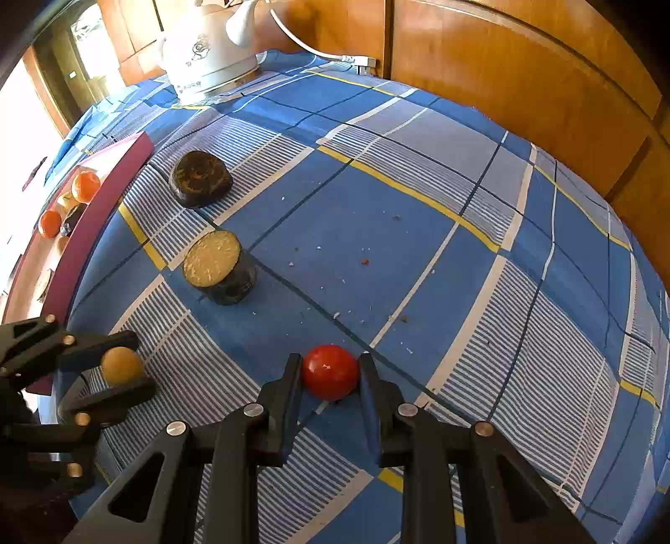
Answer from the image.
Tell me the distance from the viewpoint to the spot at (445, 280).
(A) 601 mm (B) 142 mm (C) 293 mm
B
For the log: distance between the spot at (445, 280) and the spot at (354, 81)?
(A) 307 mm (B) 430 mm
A
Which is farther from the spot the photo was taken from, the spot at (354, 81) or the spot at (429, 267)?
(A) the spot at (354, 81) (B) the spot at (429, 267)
A
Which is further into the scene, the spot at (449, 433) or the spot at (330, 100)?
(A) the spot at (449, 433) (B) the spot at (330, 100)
B
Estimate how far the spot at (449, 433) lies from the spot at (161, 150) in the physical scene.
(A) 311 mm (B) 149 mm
A
